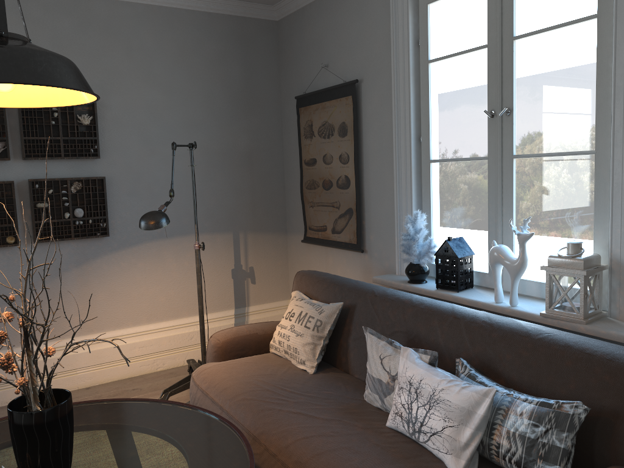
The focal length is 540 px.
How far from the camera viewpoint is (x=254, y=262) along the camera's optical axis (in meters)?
4.41

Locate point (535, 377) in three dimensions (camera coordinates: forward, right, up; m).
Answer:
(1.84, 0.76, -0.50)

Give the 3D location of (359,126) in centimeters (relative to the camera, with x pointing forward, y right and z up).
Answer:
(358, 31, 69)

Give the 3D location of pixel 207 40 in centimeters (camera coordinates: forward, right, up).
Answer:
(407, -79, 143)

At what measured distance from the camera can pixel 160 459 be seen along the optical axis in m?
1.80

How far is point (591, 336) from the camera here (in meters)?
2.32

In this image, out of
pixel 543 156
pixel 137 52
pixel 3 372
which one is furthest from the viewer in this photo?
pixel 137 52

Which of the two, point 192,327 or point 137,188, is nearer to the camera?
point 137,188

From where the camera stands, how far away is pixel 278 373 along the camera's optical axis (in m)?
2.67

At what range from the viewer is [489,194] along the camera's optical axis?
277 cm

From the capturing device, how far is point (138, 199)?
3.88 m

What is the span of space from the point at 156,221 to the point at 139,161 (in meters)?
1.43

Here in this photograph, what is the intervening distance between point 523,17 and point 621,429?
6.00 ft

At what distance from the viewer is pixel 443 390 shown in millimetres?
1844

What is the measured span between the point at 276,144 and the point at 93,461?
10.0 feet

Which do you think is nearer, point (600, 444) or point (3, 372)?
point (600, 444)

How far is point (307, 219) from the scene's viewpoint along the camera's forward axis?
419 cm

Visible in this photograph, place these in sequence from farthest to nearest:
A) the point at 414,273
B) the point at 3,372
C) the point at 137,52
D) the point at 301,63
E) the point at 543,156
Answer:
the point at 301,63 → the point at 137,52 → the point at 3,372 → the point at 414,273 → the point at 543,156

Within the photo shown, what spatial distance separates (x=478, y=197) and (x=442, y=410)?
1.36 metres

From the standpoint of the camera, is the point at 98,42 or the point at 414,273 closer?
the point at 414,273

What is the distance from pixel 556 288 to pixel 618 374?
67 centimetres

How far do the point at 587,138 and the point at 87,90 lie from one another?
1.97 metres

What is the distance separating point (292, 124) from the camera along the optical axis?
4320mm
